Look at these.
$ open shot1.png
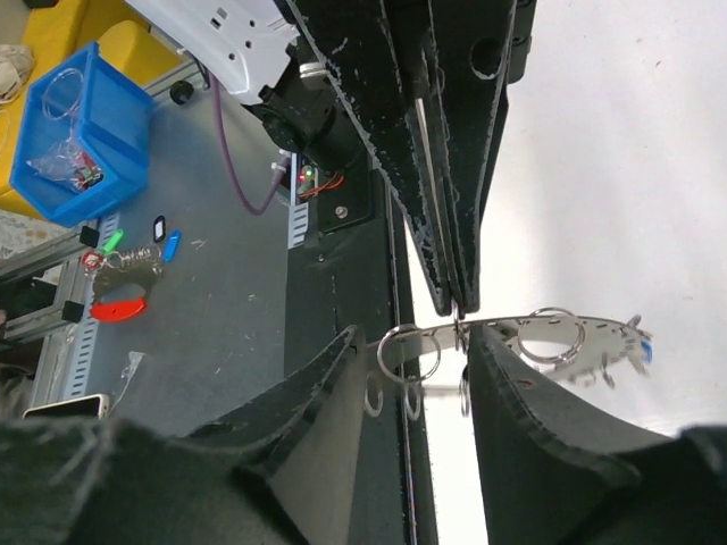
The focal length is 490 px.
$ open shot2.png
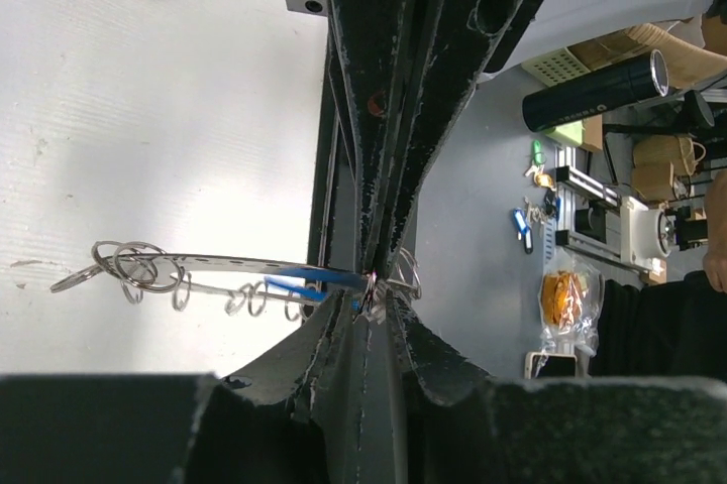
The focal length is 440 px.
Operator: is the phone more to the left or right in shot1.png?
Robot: Left.
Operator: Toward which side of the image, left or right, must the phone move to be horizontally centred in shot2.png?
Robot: Left.
